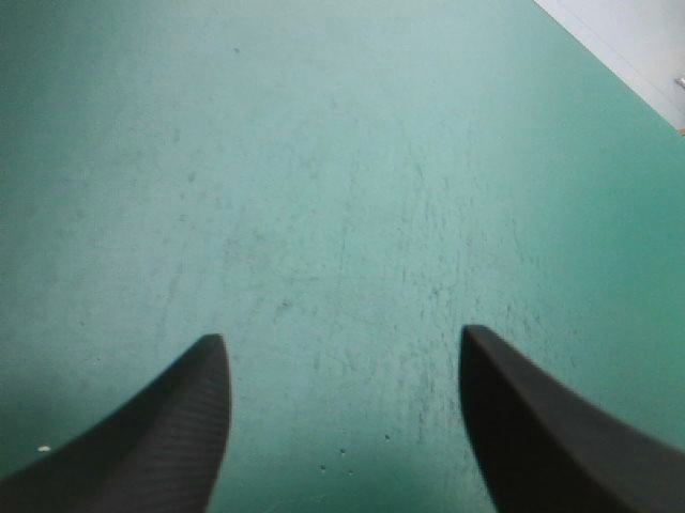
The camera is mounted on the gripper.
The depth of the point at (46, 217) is 21.7 centimeters.
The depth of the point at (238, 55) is 29.4 centimeters.
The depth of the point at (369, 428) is 28.0 centimeters.
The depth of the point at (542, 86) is 48.5 centimeters.
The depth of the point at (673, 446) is 45.5 centimeters.
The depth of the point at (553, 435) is 7.5 centimeters.
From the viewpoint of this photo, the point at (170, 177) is 25.2 centimeters away.
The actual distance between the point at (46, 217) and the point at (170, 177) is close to 5.6 centimeters.
